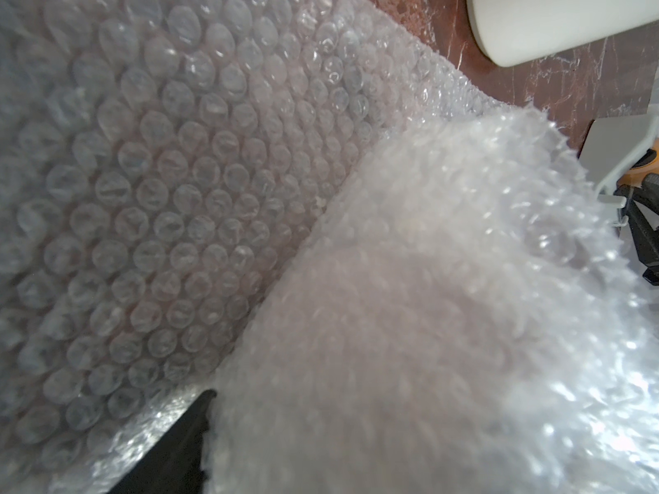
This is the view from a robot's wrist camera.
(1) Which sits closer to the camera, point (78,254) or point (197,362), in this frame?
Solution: point (78,254)
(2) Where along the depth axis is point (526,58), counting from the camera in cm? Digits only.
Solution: 18.1
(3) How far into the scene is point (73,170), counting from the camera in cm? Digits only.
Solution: 7.3
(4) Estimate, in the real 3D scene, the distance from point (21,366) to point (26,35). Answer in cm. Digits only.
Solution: 8.3
